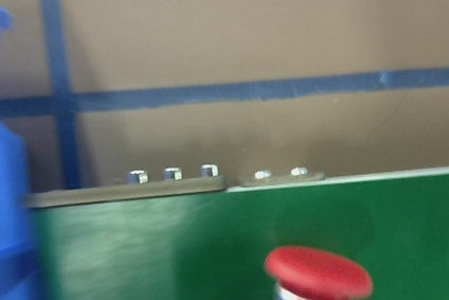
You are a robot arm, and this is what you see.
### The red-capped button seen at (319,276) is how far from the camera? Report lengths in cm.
roughly 20 centimeters

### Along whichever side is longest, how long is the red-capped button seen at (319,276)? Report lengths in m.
roughly 0.04 meters

